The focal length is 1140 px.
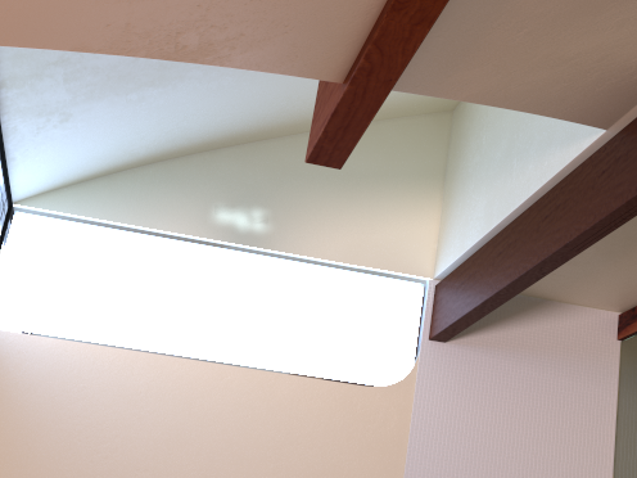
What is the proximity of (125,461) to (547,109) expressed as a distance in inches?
106

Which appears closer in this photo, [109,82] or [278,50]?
[278,50]

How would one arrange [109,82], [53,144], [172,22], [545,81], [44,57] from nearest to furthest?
[172,22] → [545,81] → [44,57] → [109,82] → [53,144]

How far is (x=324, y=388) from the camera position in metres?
5.42

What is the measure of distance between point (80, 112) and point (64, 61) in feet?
1.71

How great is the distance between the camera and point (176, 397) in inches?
208

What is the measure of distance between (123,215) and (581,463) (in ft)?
8.32

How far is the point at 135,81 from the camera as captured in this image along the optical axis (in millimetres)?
4626

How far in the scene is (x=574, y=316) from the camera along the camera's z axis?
228 inches

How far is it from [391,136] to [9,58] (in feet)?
7.85

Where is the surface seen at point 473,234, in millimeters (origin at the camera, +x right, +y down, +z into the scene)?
(709, -21, 5171)

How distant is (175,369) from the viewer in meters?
5.31

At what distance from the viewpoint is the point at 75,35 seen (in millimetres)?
2105

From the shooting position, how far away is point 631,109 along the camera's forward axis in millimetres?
3649

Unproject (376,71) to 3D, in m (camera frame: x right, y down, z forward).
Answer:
(0.13, -0.38, 2.58)

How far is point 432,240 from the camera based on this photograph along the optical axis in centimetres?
579

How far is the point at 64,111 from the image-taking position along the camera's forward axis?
4648 millimetres

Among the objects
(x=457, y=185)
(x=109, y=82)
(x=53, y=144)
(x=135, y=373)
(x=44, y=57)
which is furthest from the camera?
(x=457, y=185)

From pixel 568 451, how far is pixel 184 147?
240 cm

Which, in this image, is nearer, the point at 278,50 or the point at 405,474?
the point at 278,50

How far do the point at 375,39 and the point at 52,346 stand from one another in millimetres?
3220

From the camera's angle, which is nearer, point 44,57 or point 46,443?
point 44,57

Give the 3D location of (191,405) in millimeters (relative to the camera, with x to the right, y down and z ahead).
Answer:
(-574, 762, 5273)
